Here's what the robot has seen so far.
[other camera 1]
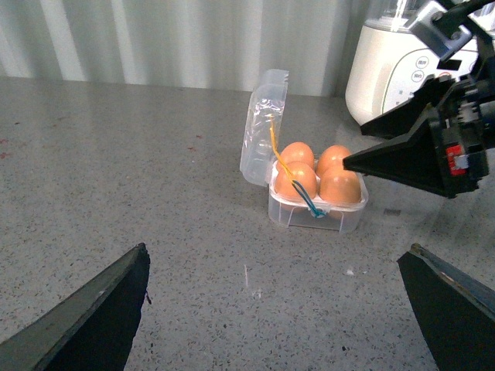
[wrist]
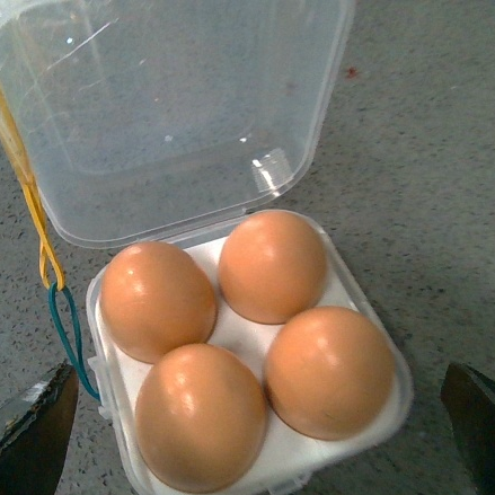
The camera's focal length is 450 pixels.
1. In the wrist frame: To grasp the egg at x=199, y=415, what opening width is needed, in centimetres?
4.2
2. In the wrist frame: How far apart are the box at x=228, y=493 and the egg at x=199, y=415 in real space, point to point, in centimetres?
3.1
